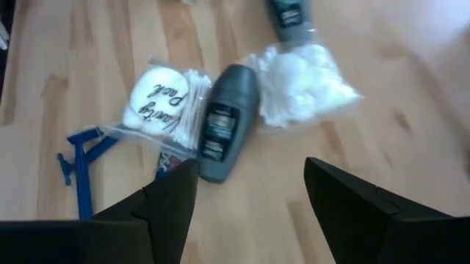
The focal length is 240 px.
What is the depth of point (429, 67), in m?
0.239
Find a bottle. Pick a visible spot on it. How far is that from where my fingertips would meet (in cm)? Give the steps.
Where the fingertips would meet: pixel (256, 171), depth ≈ 10.9 cm
Bottle: pixel (233, 99), depth ≈ 21.7 cm
Forward = object depth − fingertip depth = 21.7 − 10.9 = 10.8 cm
Right of the fingertips ≈ -1.0 cm
Down from the fingertips ≈ -4.7 cm
Straight-line distance = √(forward² + right² + down²) = √(10.8² + (-1.0)² + (-4.7)²) = 11.8 cm
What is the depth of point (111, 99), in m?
0.285
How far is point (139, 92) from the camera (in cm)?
24.4
